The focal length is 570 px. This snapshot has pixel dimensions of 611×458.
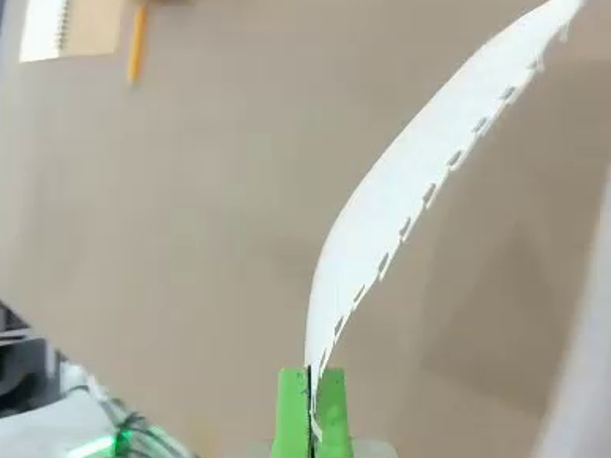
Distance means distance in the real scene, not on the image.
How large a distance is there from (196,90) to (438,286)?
0.893 feet

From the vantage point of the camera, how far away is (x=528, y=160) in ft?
1.010

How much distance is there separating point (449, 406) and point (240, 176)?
237mm

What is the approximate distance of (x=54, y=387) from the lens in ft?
8.272

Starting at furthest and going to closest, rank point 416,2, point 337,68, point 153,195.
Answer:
point 153,195, point 337,68, point 416,2

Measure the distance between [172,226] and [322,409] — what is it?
1.357 feet

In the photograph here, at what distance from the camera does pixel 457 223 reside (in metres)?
0.339

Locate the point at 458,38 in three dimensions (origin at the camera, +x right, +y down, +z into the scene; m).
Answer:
(0.093, -0.117, 0.330)

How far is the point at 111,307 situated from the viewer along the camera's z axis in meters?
0.594

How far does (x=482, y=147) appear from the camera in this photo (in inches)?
12.82

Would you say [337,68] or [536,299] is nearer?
[536,299]

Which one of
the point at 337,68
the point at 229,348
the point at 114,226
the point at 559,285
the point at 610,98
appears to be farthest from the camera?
the point at 114,226

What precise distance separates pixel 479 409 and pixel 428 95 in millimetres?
198

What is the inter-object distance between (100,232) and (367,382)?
357 mm

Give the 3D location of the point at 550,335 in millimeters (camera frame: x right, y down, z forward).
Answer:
(139, 60, 303)

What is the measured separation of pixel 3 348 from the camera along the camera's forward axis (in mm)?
2854

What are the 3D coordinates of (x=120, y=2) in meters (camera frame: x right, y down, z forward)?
(-0.199, -0.243, 0.564)

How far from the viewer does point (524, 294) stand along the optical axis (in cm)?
31.3

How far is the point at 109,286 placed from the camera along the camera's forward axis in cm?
59.5

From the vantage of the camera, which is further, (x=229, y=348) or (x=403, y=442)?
(x=229, y=348)

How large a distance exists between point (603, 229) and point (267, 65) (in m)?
0.272

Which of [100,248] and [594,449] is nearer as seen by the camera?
[594,449]

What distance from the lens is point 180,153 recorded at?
1.649 feet
